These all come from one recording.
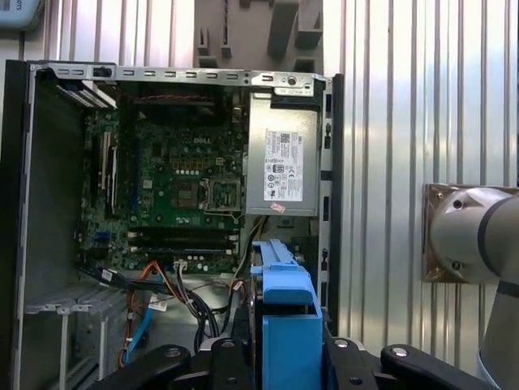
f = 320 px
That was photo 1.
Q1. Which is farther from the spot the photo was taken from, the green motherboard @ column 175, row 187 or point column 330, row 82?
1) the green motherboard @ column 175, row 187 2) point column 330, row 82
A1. 1)

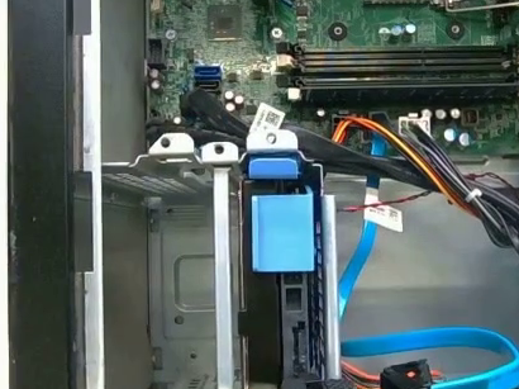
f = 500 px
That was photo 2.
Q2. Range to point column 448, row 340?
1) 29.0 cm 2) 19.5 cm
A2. 2)

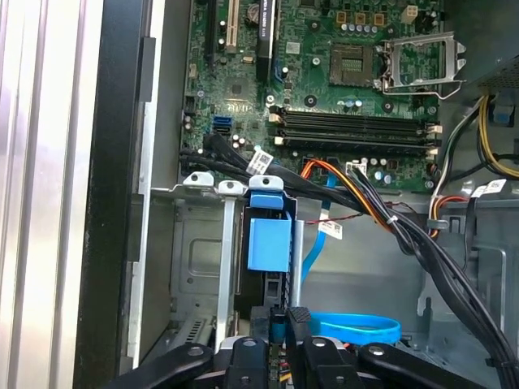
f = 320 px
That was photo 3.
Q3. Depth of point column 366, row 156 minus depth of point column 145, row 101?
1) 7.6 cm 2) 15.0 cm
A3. 2)

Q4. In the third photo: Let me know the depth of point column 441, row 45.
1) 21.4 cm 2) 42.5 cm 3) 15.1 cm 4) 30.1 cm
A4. 4)

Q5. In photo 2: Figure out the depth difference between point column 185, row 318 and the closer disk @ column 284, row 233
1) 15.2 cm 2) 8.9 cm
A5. 1)

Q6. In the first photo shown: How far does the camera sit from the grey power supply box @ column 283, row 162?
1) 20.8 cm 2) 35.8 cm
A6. 2)

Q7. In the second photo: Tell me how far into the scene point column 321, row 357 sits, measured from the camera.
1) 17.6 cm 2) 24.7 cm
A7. 1)

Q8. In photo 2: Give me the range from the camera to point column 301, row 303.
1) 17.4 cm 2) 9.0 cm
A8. 1)

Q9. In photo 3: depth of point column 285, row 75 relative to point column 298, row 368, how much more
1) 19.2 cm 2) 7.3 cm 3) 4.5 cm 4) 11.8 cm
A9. 1)

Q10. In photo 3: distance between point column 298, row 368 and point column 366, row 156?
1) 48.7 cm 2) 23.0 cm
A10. 2)

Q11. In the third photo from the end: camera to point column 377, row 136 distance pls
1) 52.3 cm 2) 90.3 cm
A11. 1)

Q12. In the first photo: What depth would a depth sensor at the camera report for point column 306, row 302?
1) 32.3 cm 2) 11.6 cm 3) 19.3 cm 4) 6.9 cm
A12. 2)

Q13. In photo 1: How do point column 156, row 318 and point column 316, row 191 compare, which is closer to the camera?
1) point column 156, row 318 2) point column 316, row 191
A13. 2)

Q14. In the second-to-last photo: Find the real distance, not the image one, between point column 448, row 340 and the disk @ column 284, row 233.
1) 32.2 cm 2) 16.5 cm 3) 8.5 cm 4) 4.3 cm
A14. 3)

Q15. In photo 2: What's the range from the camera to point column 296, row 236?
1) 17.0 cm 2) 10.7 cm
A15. 1)

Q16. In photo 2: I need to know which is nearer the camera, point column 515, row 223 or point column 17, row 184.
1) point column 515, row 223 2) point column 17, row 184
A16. 2)

